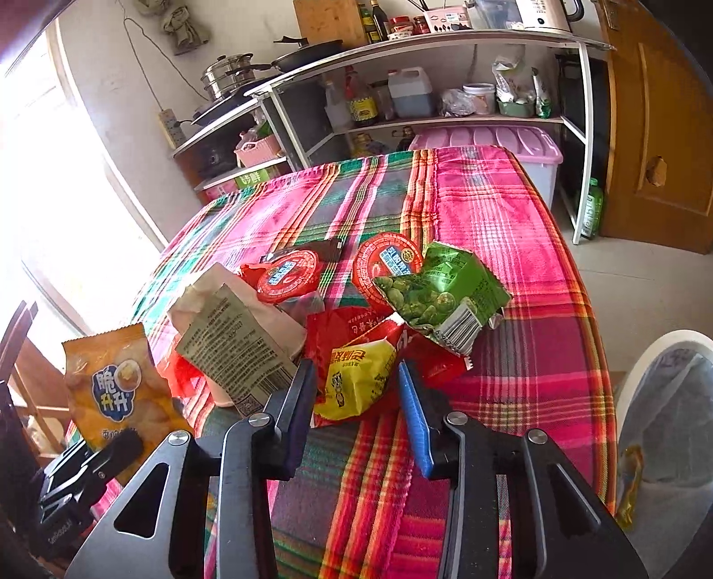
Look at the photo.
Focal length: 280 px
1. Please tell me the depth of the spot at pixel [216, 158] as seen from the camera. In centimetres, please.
About 112.0 cm.
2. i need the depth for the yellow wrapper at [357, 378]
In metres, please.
About 0.118 m.
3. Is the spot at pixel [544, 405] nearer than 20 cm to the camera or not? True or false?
True.
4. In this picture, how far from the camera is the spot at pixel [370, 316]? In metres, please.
About 0.162 m.
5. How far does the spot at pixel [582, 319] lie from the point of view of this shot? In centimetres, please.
About 12.6 cm.
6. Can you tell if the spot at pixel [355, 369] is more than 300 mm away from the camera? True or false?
False.
